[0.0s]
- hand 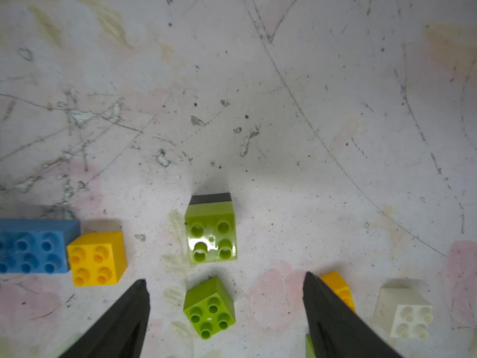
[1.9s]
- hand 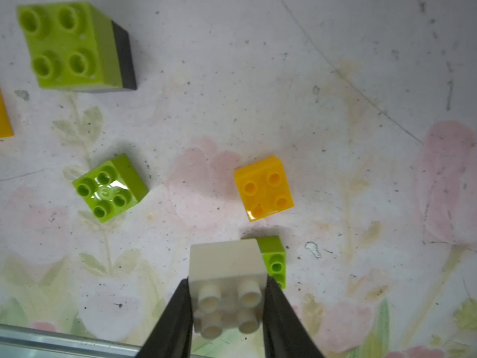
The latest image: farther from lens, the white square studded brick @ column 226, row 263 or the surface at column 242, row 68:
The surface at column 242, row 68
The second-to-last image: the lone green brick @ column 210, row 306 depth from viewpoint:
15.6 cm
